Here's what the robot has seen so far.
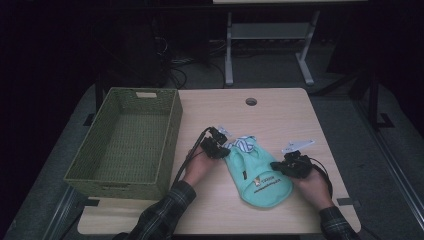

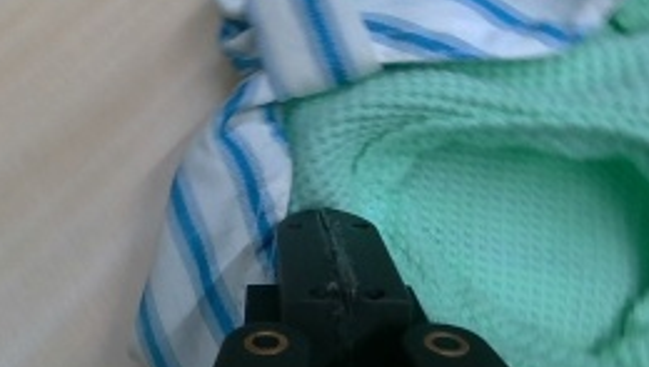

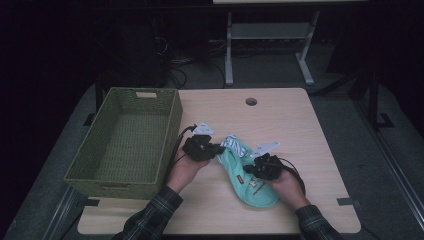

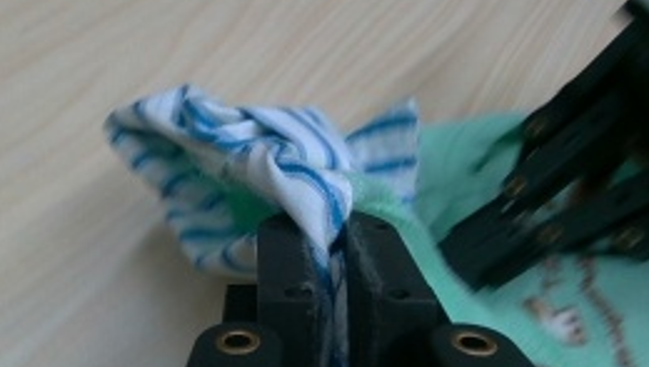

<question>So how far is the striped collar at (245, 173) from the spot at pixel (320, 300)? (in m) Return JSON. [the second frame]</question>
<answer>{"value_m": 0.031}</answer>
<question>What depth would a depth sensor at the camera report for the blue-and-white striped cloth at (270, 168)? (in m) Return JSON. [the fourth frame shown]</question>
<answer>{"value_m": 0.104}</answer>
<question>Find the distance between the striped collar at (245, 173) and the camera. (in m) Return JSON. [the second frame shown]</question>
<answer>{"value_m": 0.097}</answer>
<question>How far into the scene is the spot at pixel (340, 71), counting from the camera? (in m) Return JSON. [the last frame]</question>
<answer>{"value_m": 0.292}</answer>
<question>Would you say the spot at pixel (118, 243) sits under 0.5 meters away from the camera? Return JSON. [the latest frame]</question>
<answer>{"value": true}</answer>
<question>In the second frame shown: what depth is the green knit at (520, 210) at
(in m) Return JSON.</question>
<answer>{"value_m": 0.107}</answer>
